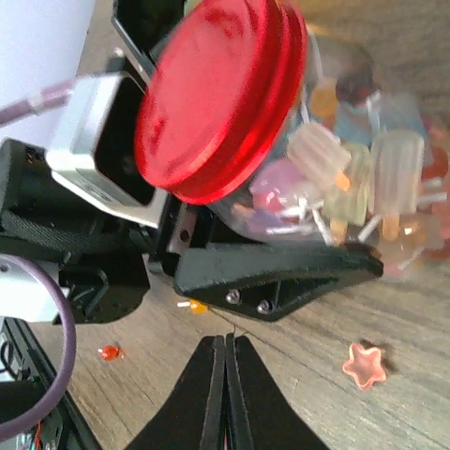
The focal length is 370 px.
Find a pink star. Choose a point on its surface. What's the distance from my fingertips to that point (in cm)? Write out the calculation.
Where the fingertips would meet: at (224, 357), depth ≈ 9.5 cm
Pink star: at (365, 367), depth ≈ 17.9 cm
Ahead = object depth − fingertip depth = 17.9 − 9.5 = 8.4 cm
Right of the fingertips ≈ 7.1 cm
Down from the fingertips ≈ 3.6 cm
Straight-line distance = √(ahead² + right² + down²) = √(8.4² + 7.1² + 3.6²) = 11.6 cm
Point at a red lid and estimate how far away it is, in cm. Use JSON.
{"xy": [221, 94], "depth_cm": 9.2}
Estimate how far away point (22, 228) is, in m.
0.199
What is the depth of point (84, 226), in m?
0.220
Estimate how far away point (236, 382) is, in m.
0.073
